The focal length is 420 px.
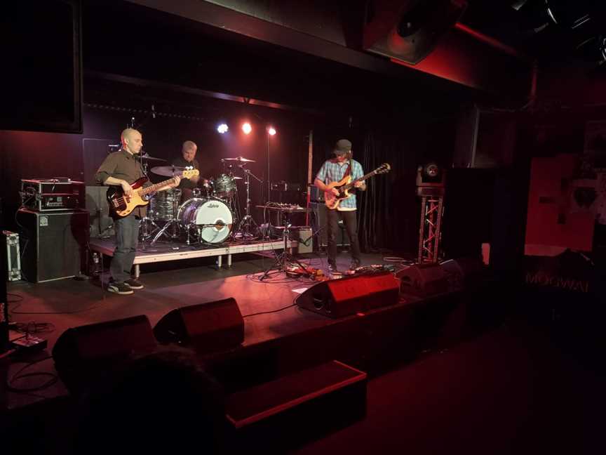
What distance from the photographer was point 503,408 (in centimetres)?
327

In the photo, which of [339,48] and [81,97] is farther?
[339,48]

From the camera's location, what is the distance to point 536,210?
16.9ft

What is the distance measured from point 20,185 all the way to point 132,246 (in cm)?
292

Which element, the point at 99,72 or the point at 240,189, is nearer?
the point at 99,72

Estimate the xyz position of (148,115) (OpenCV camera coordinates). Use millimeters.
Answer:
(-3022, -2186, 8227)

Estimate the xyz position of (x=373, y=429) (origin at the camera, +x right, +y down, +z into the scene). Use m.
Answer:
(0.49, 1.42, 2.96)

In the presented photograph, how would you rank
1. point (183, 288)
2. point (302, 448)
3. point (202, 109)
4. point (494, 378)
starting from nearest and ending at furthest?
point (302, 448), point (494, 378), point (183, 288), point (202, 109)

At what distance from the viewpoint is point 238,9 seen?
3609 mm

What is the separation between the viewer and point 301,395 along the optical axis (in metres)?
2.72

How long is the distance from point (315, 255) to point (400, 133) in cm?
314

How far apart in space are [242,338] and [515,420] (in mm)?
2113

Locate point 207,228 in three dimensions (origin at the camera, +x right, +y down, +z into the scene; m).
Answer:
(-1.58, 0.02, 6.93)

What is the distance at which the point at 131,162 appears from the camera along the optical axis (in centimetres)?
509

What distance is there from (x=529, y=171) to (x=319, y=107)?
3.93 meters

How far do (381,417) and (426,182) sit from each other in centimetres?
505

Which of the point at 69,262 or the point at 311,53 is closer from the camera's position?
the point at 311,53

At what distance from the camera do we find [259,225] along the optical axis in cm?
982

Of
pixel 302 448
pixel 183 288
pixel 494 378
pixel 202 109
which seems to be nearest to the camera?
pixel 302 448

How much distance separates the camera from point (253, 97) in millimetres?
6945

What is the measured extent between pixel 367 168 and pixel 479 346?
538 centimetres

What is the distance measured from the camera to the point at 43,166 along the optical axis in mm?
6980

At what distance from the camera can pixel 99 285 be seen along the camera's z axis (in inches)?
218
